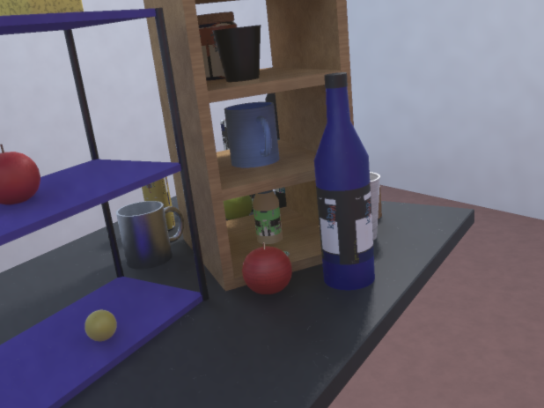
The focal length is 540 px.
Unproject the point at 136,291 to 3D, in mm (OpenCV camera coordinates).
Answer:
(-210, 134, 825)

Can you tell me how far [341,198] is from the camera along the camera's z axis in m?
0.73

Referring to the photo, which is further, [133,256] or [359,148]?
[133,256]

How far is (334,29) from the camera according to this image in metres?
0.79

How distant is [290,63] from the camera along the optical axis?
953 mm

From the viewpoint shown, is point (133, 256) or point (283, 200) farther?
point (283, 200)

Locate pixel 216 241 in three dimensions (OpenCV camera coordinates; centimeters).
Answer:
(-8.1, 5.6, 79.6)

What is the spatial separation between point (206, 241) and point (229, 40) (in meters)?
0.31

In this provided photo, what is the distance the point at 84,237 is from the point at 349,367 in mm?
697

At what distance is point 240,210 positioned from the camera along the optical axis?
1079 mm

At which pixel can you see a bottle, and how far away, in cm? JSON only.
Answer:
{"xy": [343, 195], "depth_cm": 73.2}

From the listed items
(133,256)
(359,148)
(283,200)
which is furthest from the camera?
(283,200)

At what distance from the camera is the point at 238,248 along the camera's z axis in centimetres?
92.8

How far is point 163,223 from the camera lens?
0.93 m

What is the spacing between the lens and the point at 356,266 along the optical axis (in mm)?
766

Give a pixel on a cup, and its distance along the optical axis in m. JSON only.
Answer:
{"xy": [239, 52], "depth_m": 0.791}

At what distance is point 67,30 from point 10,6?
7.73 inches

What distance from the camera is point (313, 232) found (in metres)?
0.96

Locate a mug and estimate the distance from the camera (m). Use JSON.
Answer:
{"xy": [252, 134], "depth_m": 0.862}

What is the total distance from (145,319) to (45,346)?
0.13 metres
